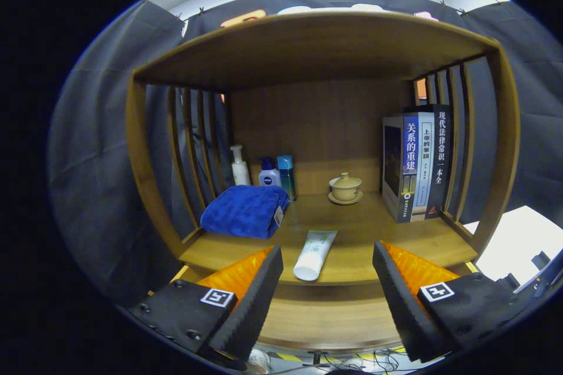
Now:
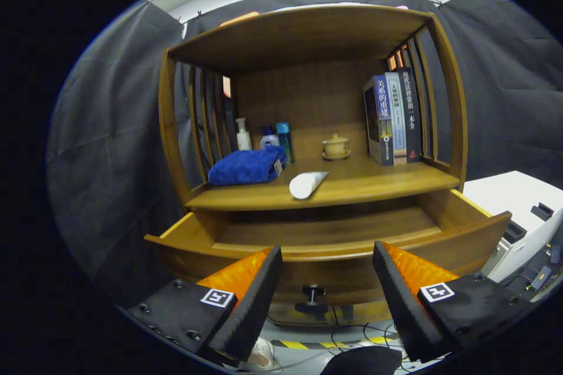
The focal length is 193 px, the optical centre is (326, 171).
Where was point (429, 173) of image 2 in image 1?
[448, 243]
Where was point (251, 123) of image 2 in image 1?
[249, 152]
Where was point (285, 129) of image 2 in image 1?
[287, 165]
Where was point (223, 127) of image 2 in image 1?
[215, 157]
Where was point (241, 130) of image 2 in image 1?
[237, 161]
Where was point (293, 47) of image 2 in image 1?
[302, 63]
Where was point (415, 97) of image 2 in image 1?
[448, 144]
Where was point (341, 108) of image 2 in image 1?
[354, 139]
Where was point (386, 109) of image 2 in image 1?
[413, 161]
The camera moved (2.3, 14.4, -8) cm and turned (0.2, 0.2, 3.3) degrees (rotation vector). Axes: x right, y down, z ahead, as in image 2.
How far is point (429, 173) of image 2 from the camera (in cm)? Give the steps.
Match in image 1: (448, 243)
Lens distortion: too large to triangulate
Depth by eye: about 39.5 cm
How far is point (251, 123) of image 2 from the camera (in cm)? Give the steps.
Match in image 1: (249, 152)
Lens distortion: too large to triangulate
Depth by eye: about 67.9 cm
